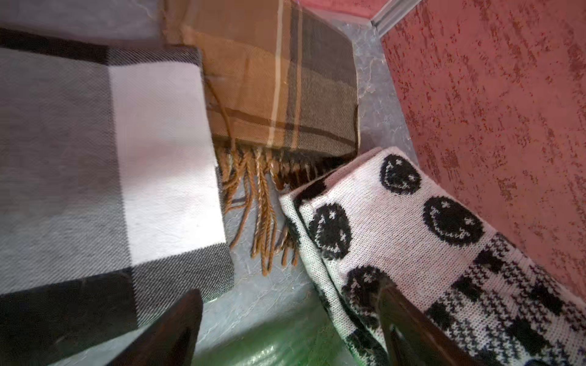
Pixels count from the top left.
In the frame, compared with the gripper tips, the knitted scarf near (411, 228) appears higher.
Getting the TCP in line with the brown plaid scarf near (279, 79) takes 1.5 cm to the left and 7.8 cm up.
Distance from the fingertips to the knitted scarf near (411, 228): 20.7 cm.
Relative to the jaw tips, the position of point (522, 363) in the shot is lower.
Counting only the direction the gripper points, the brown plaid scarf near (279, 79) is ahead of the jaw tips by 22.8 cm.
